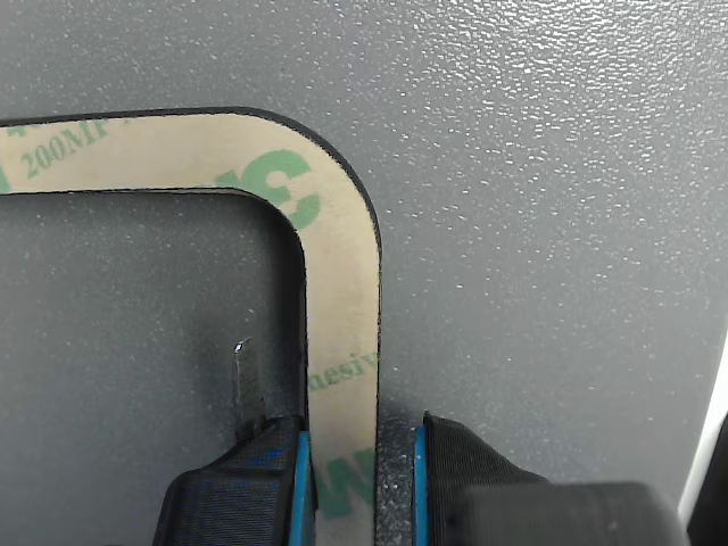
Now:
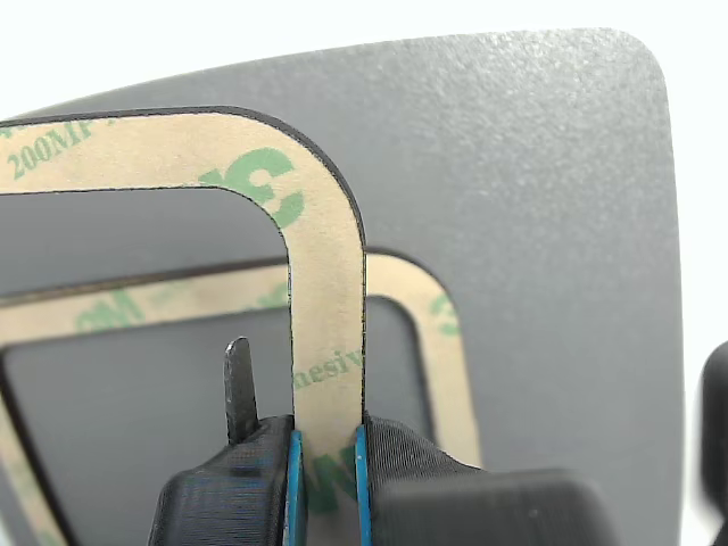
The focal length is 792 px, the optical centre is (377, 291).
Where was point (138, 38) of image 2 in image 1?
out of view
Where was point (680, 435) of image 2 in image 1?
[674, 504]
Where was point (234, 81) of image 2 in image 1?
out of view
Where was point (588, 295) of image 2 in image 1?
[595, 280]
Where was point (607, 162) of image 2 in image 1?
[668, 77]
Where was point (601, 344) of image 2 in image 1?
[596, 358]
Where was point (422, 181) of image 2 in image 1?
[361, 42]
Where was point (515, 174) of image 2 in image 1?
[519, 61]
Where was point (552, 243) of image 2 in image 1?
[555, 186]
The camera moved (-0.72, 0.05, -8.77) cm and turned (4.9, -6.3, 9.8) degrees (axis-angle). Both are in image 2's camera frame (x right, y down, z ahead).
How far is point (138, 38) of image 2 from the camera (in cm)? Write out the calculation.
Match in image 1: out of view, so can't triangulate
Depth ≈ 19.6 cm
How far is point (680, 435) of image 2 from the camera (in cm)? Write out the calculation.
Match in image 1: (674, 504)
Lens distortion: too large to triangulate
Depth ≈ 23.0 cm
